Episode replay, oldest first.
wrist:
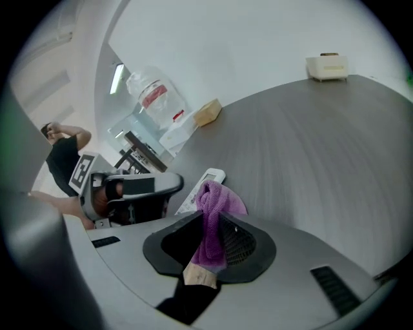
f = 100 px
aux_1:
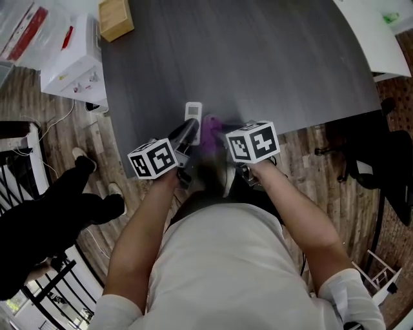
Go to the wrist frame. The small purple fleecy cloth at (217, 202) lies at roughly 0.107 m from the camera.
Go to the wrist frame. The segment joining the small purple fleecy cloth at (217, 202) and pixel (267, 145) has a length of 0.165 m.
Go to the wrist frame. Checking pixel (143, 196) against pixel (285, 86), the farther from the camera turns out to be pixel (285, 86).
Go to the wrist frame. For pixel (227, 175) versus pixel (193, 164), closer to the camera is pixel (227, 175).
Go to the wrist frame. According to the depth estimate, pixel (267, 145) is 0.191 m from the camera.
